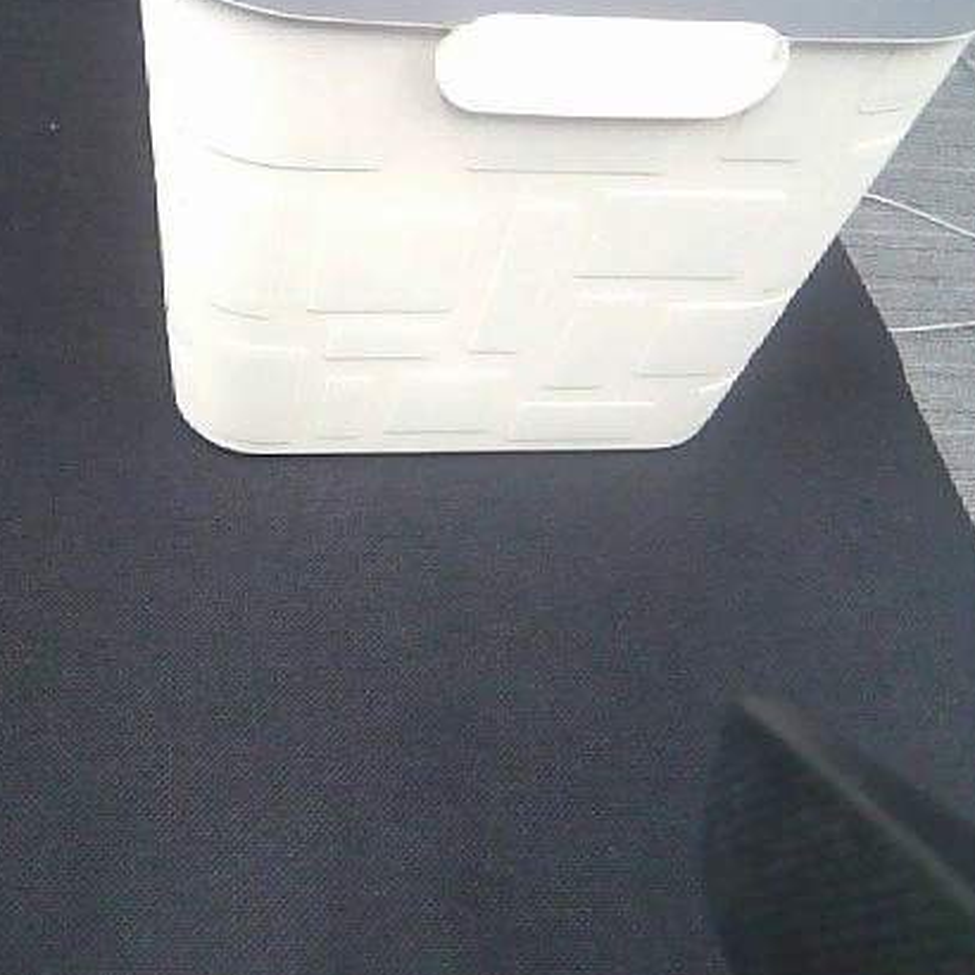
Input: How far are the pincers' tips from the bin at (517, 255)? Measure in inches. A rough figure will do. Answer in JSON.
Output: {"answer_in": 11}
